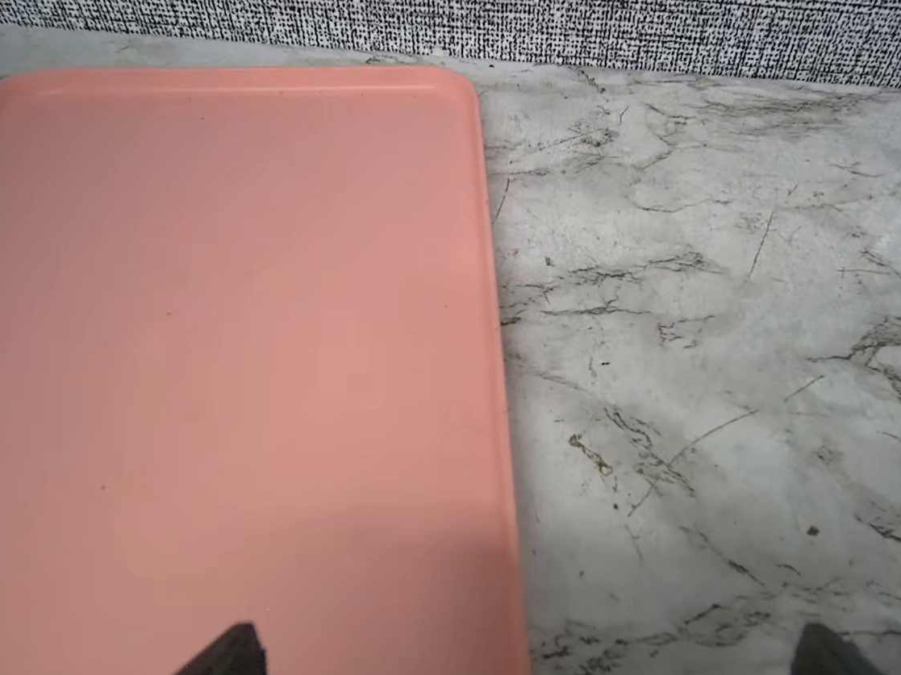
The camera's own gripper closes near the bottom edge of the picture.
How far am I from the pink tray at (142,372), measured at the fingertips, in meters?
0.182
